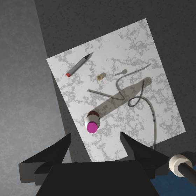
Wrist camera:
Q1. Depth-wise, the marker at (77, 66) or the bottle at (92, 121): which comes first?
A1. The bottle is closer to the camera.

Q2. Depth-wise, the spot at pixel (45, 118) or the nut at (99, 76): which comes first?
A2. The nut at (99, 76) is closer to the camera.

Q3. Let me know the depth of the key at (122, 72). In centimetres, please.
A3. Close to 33.4 cm.

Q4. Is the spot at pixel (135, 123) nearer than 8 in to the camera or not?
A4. No.

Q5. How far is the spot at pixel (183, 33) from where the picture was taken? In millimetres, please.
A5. 336 mm from the camera.

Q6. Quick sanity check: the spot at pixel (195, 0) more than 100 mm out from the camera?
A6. Yes.

